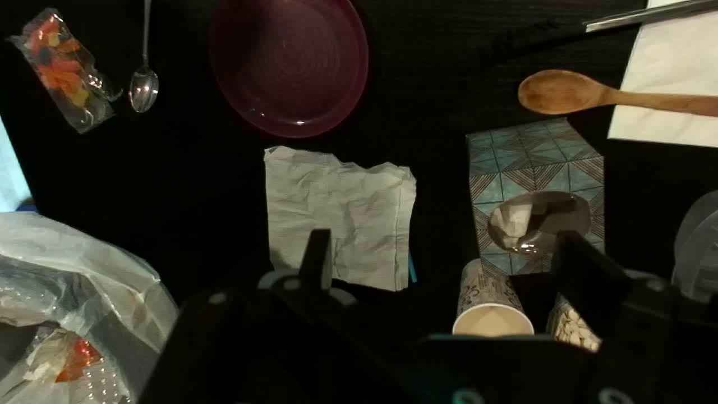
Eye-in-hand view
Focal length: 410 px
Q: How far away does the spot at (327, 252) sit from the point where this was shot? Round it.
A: around 14 cm
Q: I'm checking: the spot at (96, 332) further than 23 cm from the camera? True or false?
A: true
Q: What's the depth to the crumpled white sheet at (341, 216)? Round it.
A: around 56 cm
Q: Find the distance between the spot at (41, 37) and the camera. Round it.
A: around 53 cm
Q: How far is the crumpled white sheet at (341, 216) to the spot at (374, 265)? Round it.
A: around 9 cm
